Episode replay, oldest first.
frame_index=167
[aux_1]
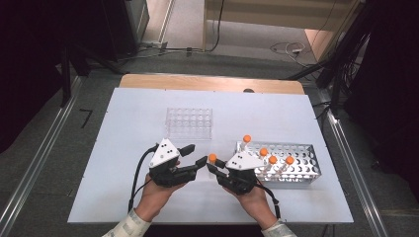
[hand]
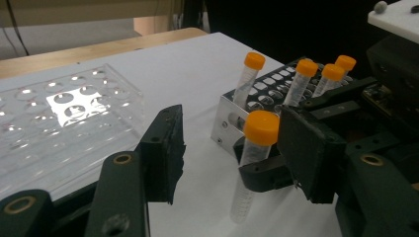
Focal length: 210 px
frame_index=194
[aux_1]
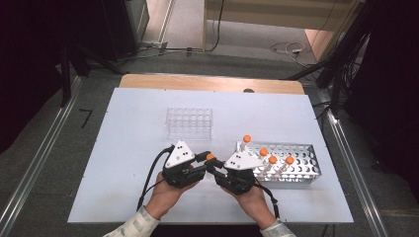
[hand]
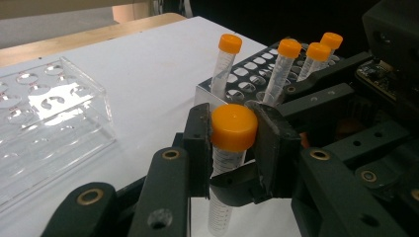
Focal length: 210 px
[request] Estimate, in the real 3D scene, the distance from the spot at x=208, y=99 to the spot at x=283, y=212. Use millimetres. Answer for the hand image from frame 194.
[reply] 140 millimetres.
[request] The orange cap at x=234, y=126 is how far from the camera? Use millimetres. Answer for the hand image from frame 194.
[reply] 92 millimetres.
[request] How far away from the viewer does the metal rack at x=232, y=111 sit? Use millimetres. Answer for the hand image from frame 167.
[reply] 254 millimetres.
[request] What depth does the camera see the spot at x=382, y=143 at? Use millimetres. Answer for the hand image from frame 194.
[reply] 91 millimetres.
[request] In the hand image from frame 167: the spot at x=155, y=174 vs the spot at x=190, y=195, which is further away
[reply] The spot at x=190, y=195.
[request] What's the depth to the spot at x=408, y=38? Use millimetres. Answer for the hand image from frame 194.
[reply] 87 millimetres.
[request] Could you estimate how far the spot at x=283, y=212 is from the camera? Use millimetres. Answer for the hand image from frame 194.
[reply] 217 millimetres.
